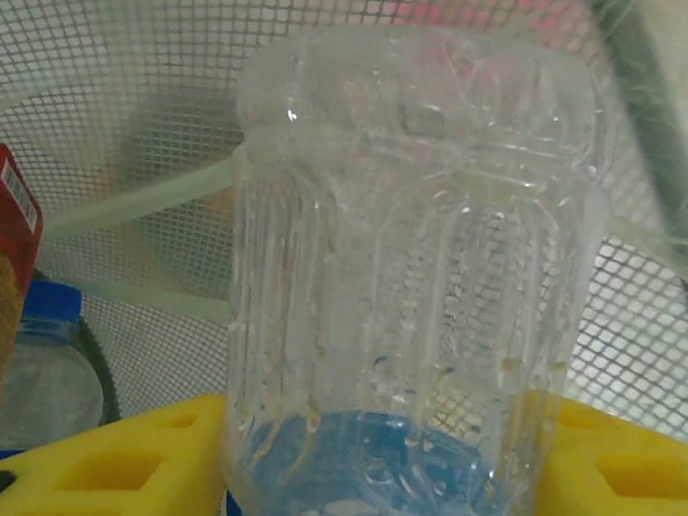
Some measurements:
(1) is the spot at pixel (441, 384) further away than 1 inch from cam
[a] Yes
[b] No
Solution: a
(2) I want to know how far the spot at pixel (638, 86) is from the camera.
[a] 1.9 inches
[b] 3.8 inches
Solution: b
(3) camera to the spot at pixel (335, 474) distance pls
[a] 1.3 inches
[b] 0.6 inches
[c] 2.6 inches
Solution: c
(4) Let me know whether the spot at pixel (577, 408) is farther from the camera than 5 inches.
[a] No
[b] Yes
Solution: a
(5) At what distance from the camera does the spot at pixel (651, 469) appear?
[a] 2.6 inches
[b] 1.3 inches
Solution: a
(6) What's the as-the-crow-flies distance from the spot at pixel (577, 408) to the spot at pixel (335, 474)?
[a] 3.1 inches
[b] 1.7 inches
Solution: b
